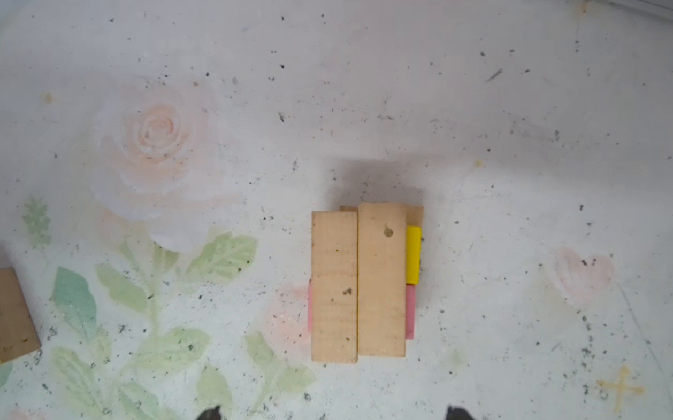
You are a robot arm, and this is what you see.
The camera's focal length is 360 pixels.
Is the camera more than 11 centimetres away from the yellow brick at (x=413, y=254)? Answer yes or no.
Yes.
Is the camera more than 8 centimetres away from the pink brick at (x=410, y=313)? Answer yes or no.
Yes.
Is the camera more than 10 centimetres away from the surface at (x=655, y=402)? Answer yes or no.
Yes.
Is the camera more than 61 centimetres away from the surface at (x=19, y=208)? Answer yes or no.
No.
